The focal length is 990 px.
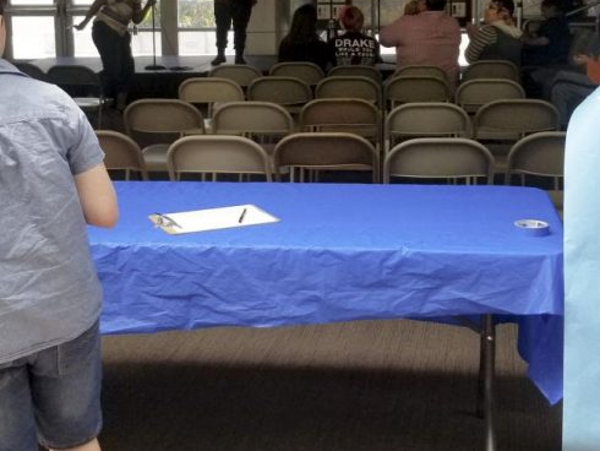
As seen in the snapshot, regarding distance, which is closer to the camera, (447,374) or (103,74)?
(447,374)

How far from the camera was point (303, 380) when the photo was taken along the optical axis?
362 cm

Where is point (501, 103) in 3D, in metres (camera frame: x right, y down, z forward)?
(1.17, -0.71, 5.70)

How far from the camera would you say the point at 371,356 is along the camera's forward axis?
383 cm

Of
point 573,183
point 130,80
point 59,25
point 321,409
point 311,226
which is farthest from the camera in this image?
point 59,25

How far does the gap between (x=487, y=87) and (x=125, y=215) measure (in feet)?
13.8

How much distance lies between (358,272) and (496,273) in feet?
1.13

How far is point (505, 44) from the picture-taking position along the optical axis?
8.42 m

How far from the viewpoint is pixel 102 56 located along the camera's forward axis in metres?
9.86

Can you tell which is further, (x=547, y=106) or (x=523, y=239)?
(x=547, y=106)

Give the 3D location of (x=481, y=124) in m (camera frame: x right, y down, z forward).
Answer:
(1.06, -0.59, 5.73)

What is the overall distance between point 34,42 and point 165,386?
13.2 metres

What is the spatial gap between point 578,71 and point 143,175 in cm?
416

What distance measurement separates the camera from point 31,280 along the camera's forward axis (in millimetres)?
1804

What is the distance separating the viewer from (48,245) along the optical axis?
181cm

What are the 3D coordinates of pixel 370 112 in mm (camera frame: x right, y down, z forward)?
(419, -674, 5842)

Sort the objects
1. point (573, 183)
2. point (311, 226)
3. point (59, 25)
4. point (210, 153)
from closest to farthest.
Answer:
point (573, 183)
point (311, 226)
point (210, 153)
point (59, 25)

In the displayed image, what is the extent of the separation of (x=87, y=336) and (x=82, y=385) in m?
0.10

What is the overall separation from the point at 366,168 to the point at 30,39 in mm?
12239

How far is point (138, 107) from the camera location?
19.4ft

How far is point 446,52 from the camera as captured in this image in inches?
319

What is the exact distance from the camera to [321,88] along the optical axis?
21.7 ft

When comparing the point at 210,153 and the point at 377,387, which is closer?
the point at 377,387
